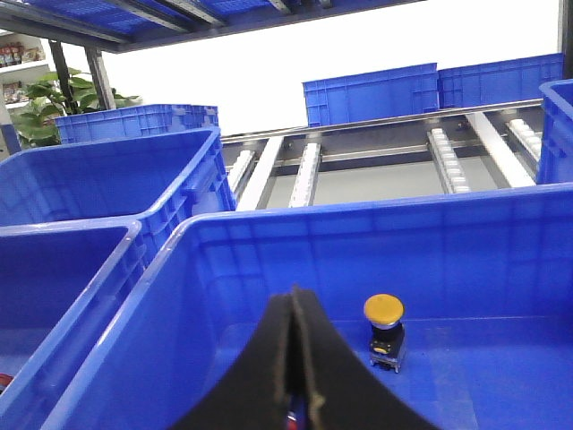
(1) How far from the camera would you say the yellow button at pixel column 383, row 309 is?
[A] 0.132 metres
[B] 0.072 metres
[C] 0.441 metres
[D] 0.242 metres
Solution: C
(2) How far from the camera would you say the box at pixel column 357, row 225 is?
[A] 0.255 metres
[B] 0.860 metres
[C] 0.468 metres
[D] 1.578 metres
Solution: C
(3) How far from the camera would you say the surface at column 419, row 133 is?
[A] 1.095 metres
[B] 1.541 metres
Solution: A
(4) How far from the camera would you say the surface at column 215, row 274 is?
[A] 0.982 metres
[B] 0.529 metres
[C] 0.285 metres
[D] 1.825 metres
Solution: B
(5) How far from the camera would you say the surface at column 53, row 415 is?
[A] 0.445 metres
[B] 0.293 metres
[C] 0.678 metres
[D] 0.192 metres
Solution: B
(6) How far from the camera would you say the surface at column 346, row 155 is?
[A] 0.783 metres
[B] 2.424 metres
[C] 1.663 metres
[D] 1.141 metres
Solution: D
(7) Hey, which is nearer the camera, the surface at column 447, row 146 or the surface at column 187, row 38?
[A] the surface at column 447, row 146
[B] the surface at column 187, row 38
Solution: A
(8) How far into the scene is the surface at column 102, row 77, counting from the camera?
[A] 2.093 metres
[B] 0.283 metres
[C] 1.074 metres
[D] 0.551 metres
Solution: A
